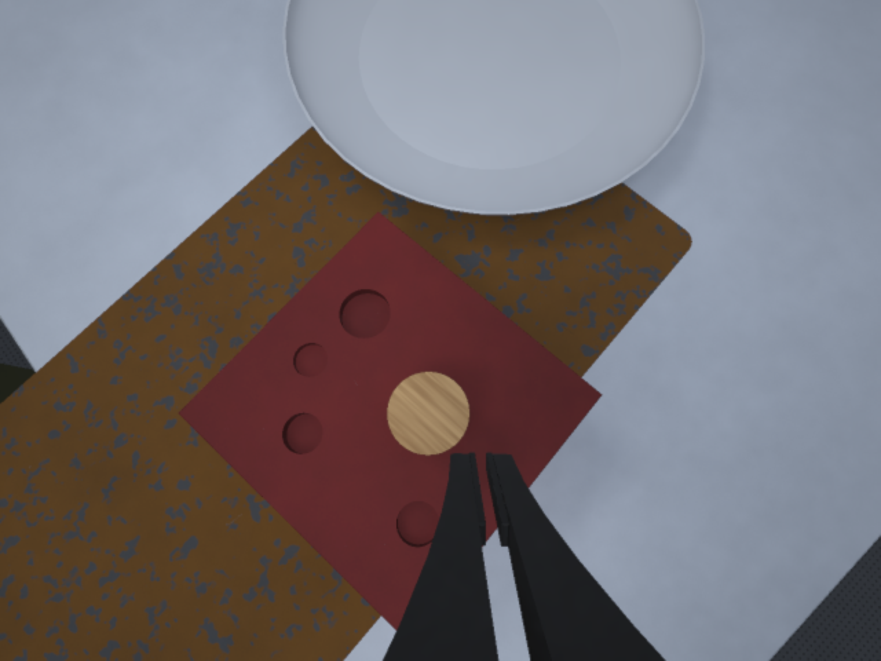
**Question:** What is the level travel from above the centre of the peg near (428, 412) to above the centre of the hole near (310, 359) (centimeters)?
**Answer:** 6.1 centimeters

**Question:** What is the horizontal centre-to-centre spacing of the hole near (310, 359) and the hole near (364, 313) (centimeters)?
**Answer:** 3.3 centimeters

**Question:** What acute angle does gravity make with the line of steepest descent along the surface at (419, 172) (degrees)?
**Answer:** 69°

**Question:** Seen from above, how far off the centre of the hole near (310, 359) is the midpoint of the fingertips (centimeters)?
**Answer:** 8.3 centimeters

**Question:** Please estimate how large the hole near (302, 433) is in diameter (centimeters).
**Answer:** 1.8 centimeters

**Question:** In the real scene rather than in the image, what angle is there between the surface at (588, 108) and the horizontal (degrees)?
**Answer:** 0°

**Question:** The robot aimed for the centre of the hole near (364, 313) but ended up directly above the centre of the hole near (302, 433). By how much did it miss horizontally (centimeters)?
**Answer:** 6.1 centimeters

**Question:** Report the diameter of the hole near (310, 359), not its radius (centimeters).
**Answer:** 1.6 centimeters

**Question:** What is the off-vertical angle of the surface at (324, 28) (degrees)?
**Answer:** 66°

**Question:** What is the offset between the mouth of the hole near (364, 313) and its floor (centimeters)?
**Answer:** 0.7 centimeters

